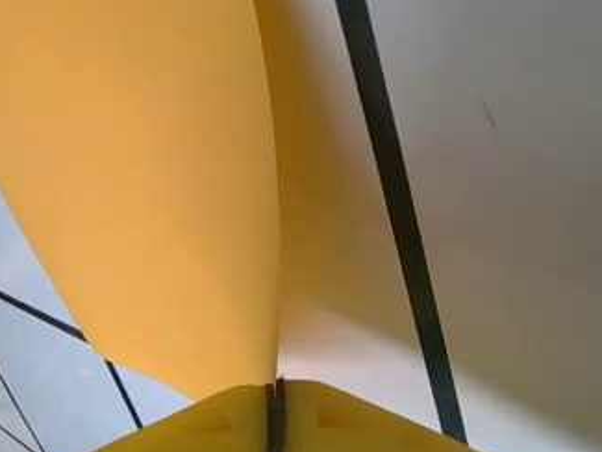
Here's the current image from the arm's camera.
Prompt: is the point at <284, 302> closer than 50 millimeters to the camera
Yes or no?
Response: no

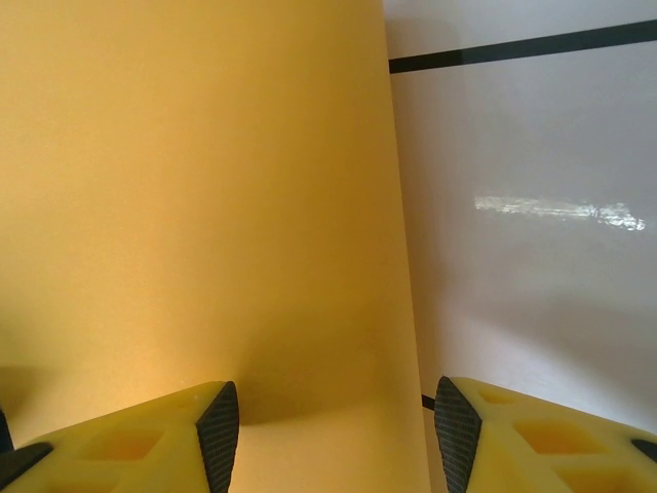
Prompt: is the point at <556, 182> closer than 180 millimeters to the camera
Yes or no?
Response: yes

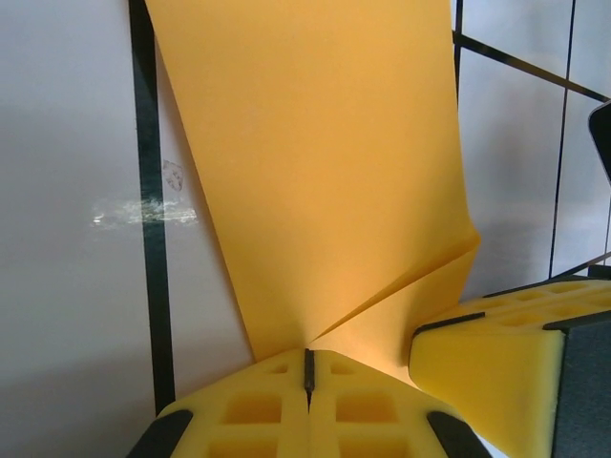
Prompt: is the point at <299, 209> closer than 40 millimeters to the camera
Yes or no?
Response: no

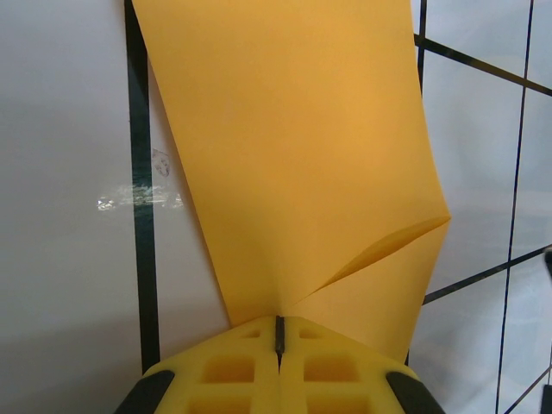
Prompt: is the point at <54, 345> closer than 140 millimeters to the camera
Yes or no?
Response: yes

